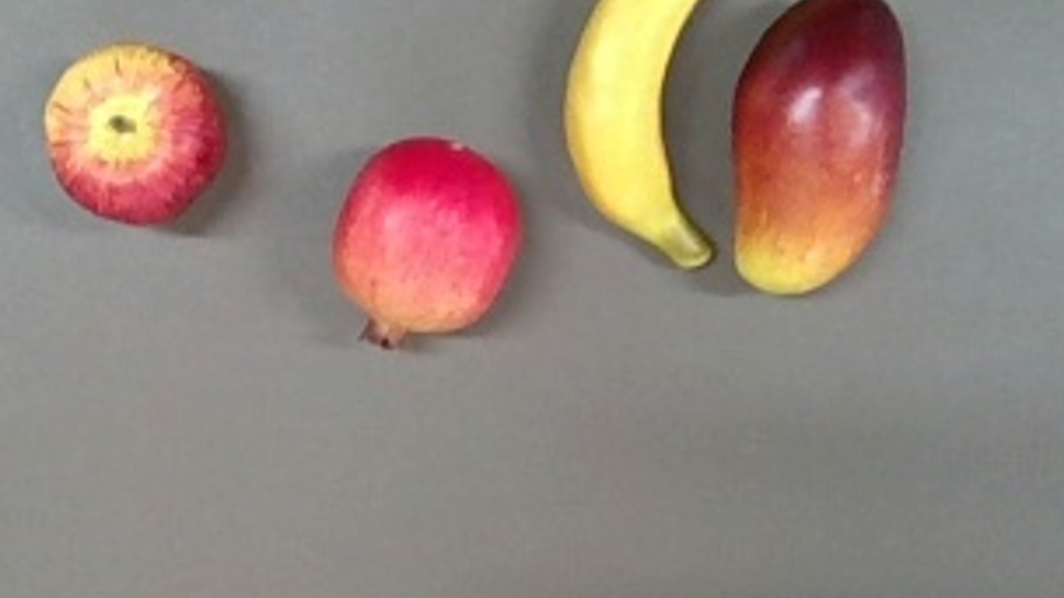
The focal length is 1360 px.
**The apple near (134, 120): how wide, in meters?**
I'd put it at 0.070 m.

